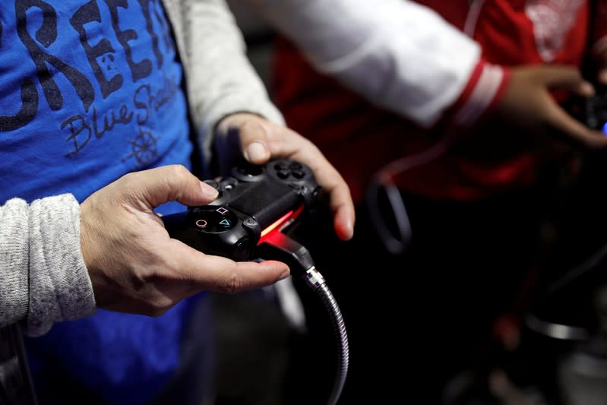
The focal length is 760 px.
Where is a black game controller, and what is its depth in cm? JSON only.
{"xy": [248, 208], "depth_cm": 64.4}
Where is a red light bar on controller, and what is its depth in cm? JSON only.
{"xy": [281, 222], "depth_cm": 66.9}
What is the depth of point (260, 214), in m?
0.643
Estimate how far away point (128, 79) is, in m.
0.690
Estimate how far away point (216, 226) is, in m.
0.618
